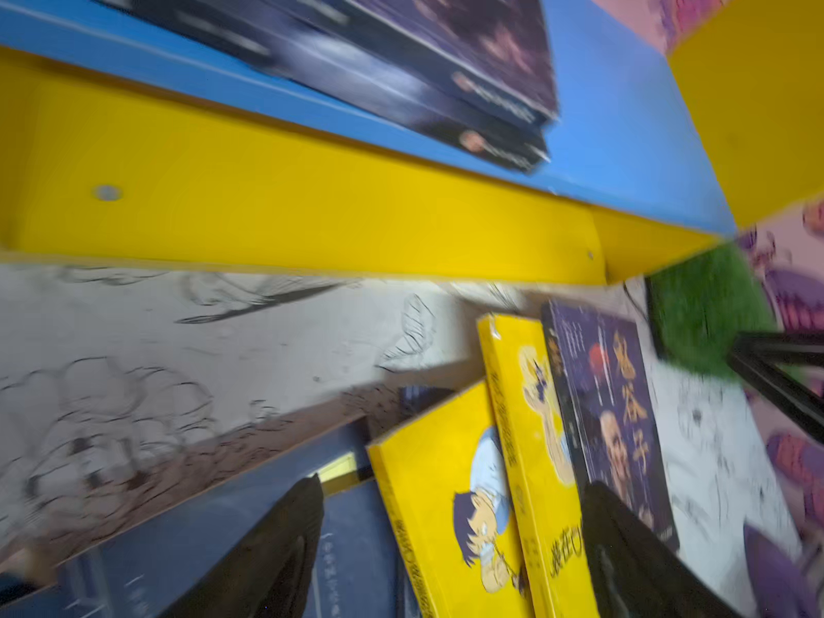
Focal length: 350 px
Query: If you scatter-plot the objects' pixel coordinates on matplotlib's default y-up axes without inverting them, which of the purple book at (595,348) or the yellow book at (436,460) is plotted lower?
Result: The purple book
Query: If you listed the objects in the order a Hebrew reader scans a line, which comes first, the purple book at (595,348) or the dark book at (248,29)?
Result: The purple book
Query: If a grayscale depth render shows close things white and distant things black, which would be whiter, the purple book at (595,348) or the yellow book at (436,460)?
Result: The yellow book
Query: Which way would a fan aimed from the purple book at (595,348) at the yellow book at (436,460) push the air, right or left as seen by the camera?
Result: Left
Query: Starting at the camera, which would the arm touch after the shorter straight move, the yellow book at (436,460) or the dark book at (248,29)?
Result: The dark book
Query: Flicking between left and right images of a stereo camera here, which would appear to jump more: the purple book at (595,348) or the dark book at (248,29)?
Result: The dark book
